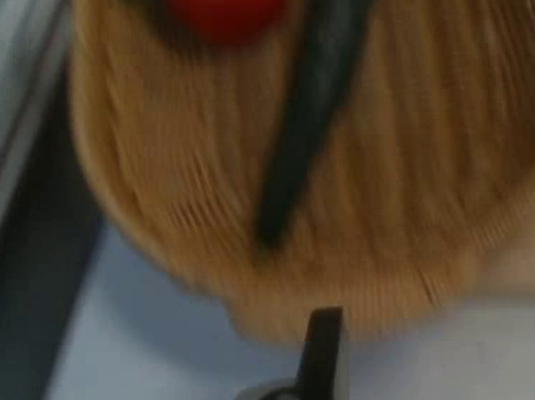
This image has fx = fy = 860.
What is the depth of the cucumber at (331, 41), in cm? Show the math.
Real size: about 3.3 cm
Opposite edges: (303, 35), (361, 48)
Size in pixels = sqrt((361 - 303)^2 + (48 - 35)^2) = 59 px
Depth = focal length * real size / size in pixels = 860 * 3.3 / 59 = 48.1 cm
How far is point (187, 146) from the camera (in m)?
0.487
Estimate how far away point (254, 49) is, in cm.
51.6
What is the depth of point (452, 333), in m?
0.455
